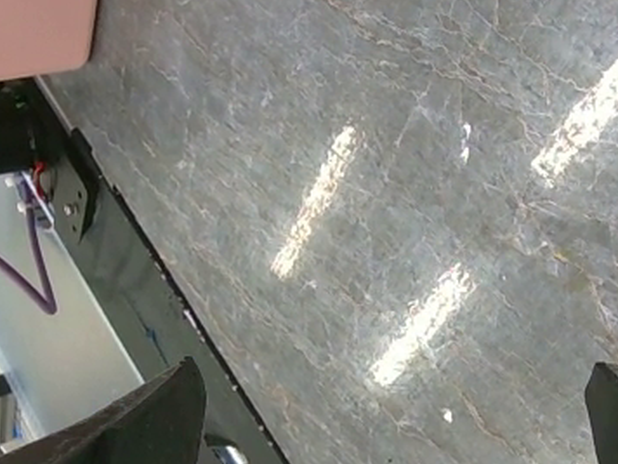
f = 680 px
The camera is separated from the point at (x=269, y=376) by 41.1 cm.
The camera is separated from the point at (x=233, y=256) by 40.9 cm.
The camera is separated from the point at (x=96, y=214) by 54.8 cm.
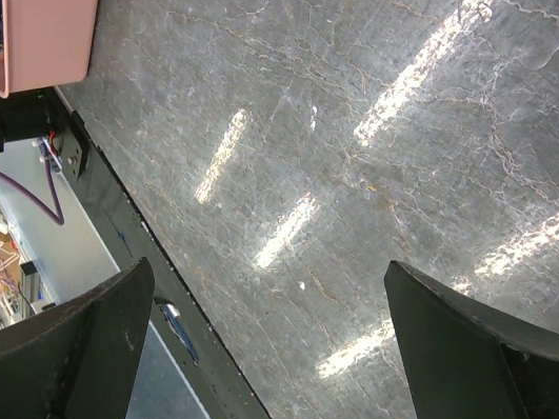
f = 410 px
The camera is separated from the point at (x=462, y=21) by 18.3 cm.
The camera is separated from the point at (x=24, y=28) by 35.6 cm.
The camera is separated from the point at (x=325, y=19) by 22.9 cm.
